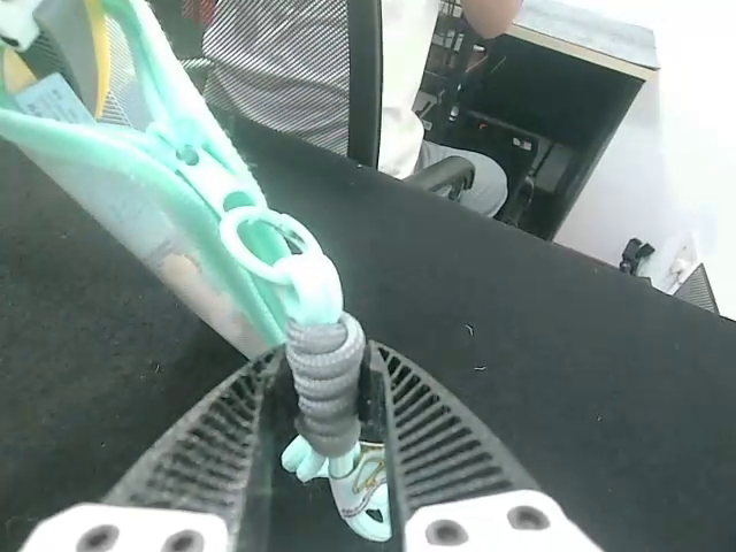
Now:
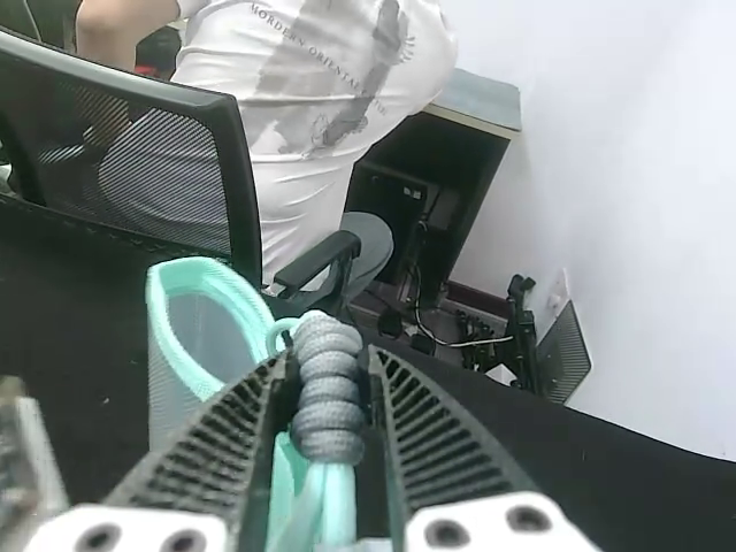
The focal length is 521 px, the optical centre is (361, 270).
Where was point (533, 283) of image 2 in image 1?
[651, 250]
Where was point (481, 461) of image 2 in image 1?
on the gripper
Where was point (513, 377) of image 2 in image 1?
hidden
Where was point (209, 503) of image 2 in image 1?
on the gripper
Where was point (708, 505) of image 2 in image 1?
out of view
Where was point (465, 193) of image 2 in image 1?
[583, 143]
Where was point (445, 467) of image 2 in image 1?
on the gripper
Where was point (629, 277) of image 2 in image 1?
out of view
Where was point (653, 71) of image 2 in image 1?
out of view
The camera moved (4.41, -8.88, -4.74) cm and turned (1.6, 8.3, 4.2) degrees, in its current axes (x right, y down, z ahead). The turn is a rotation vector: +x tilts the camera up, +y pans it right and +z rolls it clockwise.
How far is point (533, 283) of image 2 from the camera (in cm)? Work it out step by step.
Same point in image 1: (651, 250)
Lens distortion: small
With the camera's turn undone = (651, 250) rotated by (-1.6, -8.3, -4.2) degrees = (557, 248)
Disparity in y = 248 - 283 = -35 px
Pixels from centre = 248 - 270 = -22 px
Depth = (focal length × move down - pixels from centre × move ahead) / disparity = (521 × (-8.88) - (-22) × (-4.74)) / (-35) = (-4626.48 - 104.28) / (-35) = -4730.76 / (-35) = 135.2 cm
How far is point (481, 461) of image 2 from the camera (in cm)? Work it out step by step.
Same point in image 1: it moves with the camera, so can't triangulate
Estimated depth ≈ 9.0 cm
